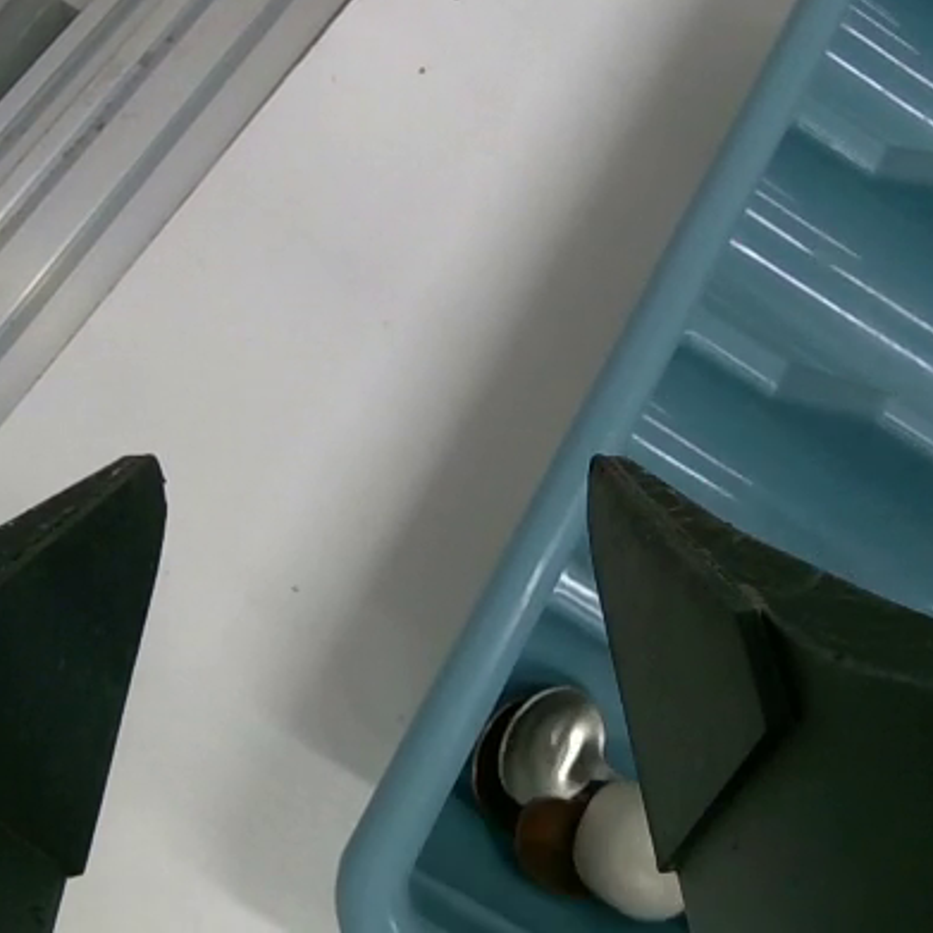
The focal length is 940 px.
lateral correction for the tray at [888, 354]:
Right.
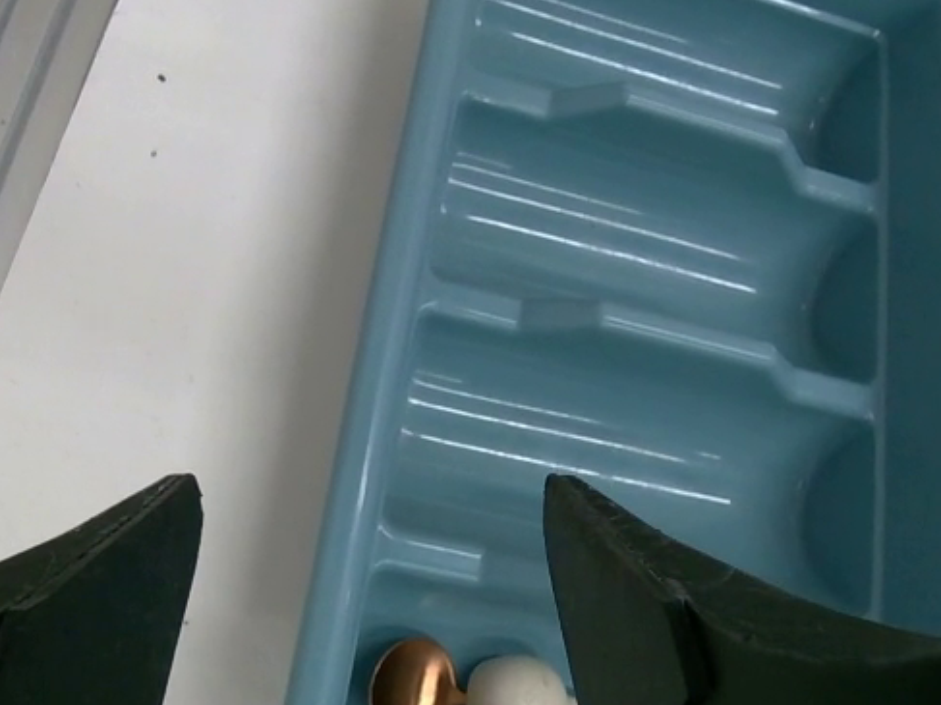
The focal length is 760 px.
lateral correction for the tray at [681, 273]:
Right.
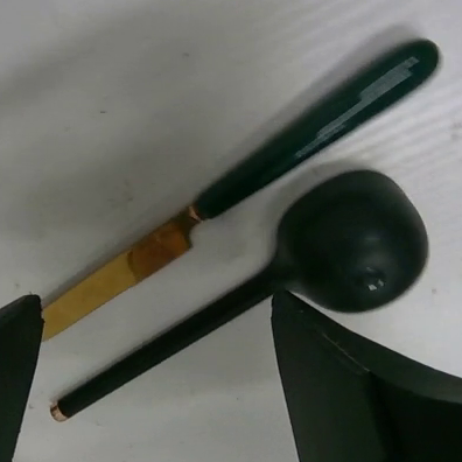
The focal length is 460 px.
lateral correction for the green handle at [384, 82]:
Right.
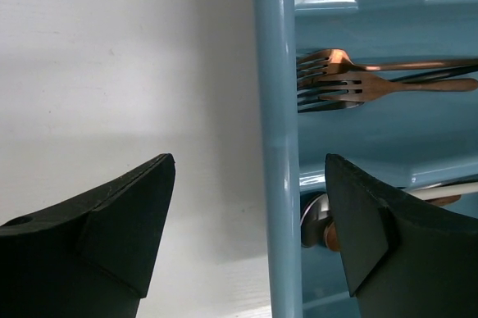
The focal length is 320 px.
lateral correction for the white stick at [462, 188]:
Right.
